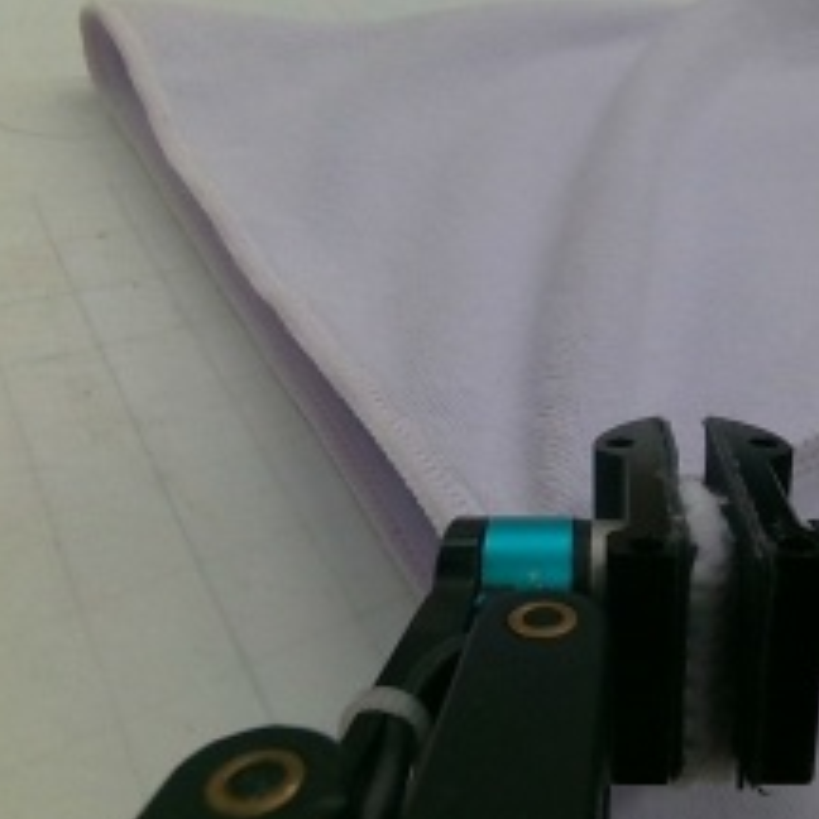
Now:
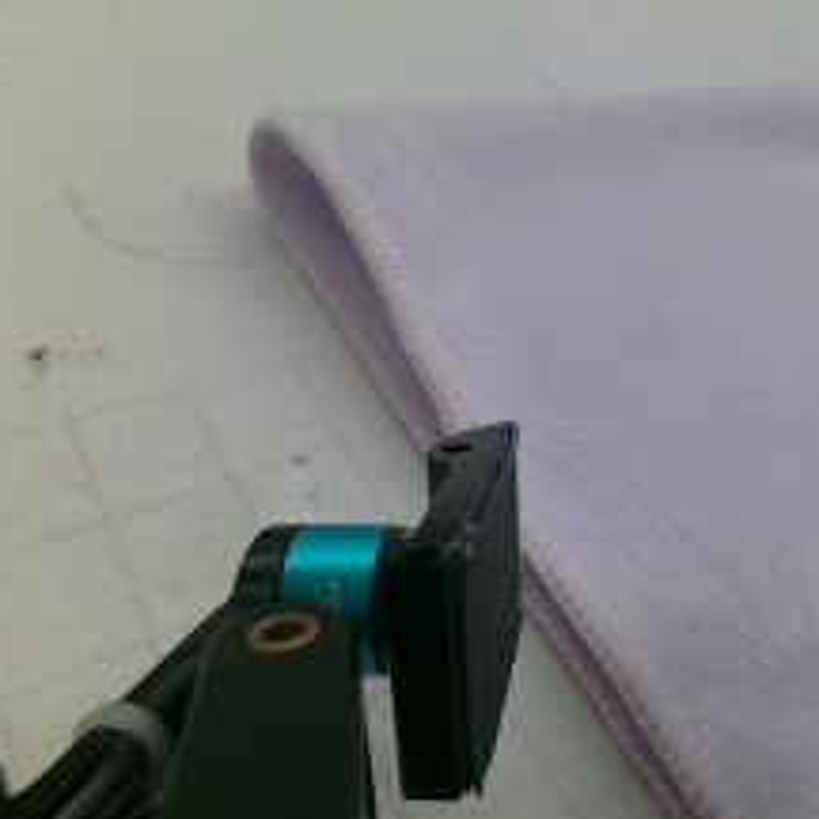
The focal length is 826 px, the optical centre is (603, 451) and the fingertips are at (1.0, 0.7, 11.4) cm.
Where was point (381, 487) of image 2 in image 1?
[190, 312]
